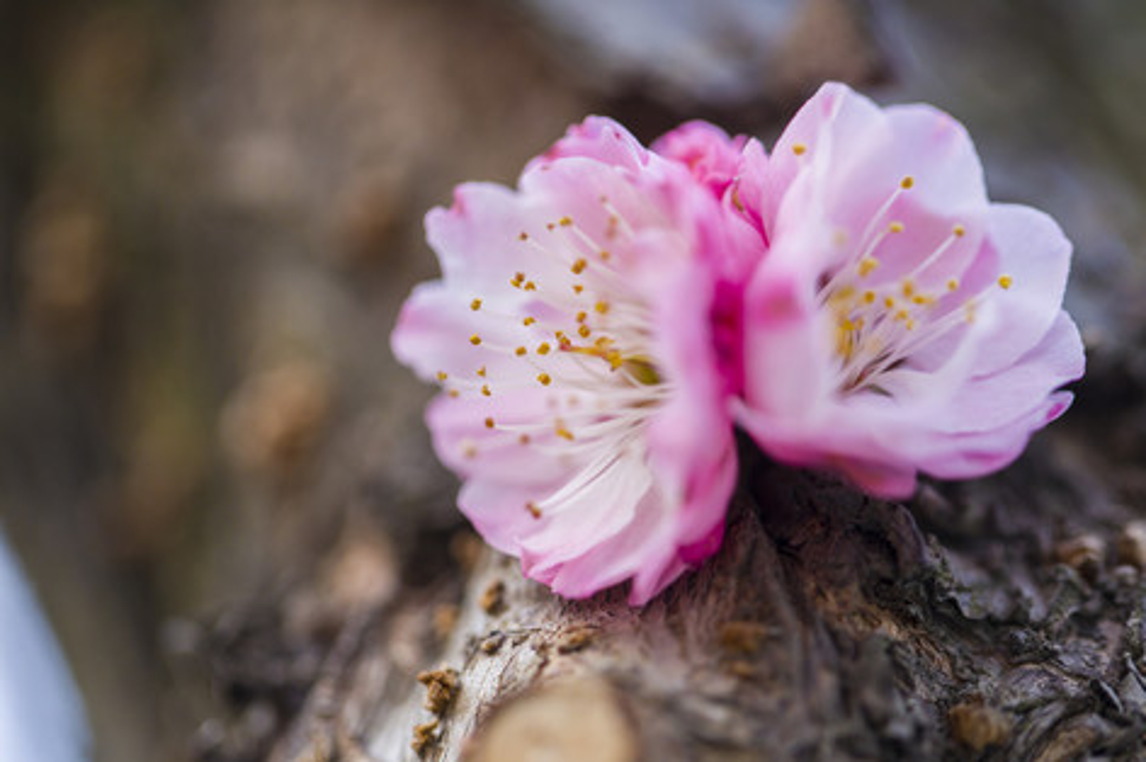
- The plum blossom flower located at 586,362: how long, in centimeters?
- About 3.2 centimeters
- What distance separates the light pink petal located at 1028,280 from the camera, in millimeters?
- About 93 millimeters
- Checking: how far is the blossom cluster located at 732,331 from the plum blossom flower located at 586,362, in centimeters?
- About 1.5 centimeters
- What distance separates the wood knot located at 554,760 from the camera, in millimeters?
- About 78 millimeters
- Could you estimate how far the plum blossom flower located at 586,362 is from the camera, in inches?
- About 3.9 inches
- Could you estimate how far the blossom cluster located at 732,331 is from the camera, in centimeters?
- About 8.6 centimeters
